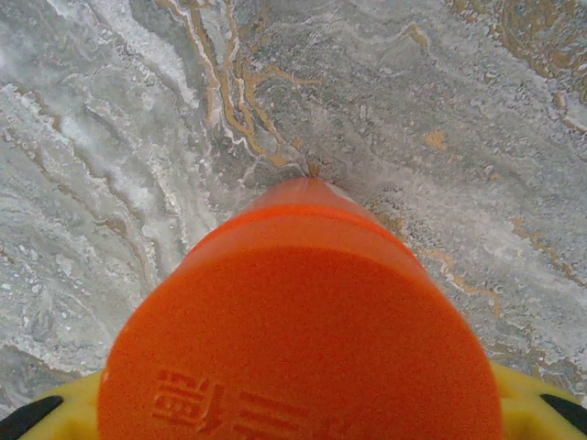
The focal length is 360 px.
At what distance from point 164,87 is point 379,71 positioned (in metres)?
0.09

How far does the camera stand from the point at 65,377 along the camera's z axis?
0.589ft

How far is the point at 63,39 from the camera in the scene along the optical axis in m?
0.15

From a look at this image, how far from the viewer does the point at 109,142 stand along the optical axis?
0.505 ft

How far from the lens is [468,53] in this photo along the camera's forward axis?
132mm

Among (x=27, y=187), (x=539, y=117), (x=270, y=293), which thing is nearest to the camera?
(x=270, y=293)

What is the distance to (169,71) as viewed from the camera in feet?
0.48

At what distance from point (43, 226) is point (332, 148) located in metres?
0.14

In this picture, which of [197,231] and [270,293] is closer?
[270,293]

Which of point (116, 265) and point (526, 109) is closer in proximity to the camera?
point (526, 109)

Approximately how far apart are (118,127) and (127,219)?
4.0 cm

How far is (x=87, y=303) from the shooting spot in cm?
17.0

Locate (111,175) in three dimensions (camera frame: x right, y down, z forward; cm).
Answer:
(-8.1, -2.0, 15.6)

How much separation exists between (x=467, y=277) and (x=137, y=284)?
0.15 meters

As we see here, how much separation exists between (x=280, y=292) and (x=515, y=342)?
0.14 metres

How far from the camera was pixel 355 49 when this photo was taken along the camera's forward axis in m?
0.14

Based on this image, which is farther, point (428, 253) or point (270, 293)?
point (428, 253)

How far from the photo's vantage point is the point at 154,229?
159mm

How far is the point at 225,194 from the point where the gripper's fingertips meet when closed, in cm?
8.1

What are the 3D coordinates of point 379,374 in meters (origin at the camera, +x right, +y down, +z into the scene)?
(0.012, 0.021, 0.050)

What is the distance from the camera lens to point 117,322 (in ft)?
0.56

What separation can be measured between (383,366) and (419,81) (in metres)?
0.12

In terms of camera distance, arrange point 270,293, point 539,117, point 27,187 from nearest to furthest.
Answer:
1. point 270,293
2. point 539,117
3. point 27,187

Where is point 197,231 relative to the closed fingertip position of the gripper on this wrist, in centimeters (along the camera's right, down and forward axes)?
(-4.4, -3.1, 6.4)

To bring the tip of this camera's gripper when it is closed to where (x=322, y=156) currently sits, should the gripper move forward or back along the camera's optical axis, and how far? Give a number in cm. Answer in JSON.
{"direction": "forward", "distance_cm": 5.2}

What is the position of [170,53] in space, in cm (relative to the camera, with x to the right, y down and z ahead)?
(-5.0, -6.8, 14.4)

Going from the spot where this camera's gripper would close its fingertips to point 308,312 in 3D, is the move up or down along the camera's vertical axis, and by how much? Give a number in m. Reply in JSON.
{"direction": "up", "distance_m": 0.023}
